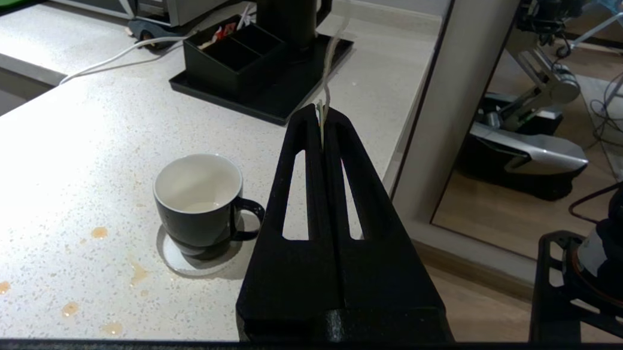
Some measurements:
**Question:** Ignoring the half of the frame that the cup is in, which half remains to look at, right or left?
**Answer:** Right

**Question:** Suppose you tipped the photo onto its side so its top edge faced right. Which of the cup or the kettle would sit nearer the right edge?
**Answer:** The kettle

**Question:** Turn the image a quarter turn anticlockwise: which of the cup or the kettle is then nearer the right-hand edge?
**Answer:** The cup

